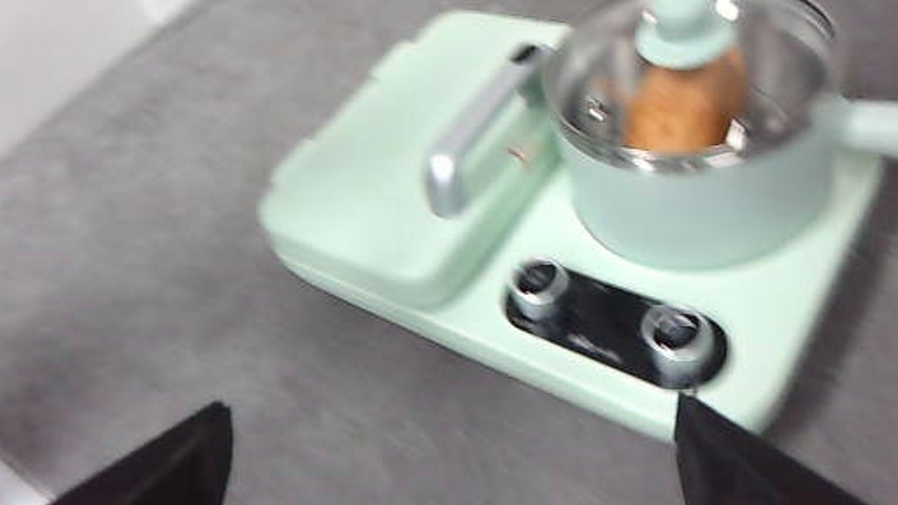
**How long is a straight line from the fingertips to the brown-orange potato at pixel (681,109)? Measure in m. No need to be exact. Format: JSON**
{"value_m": 0.35}

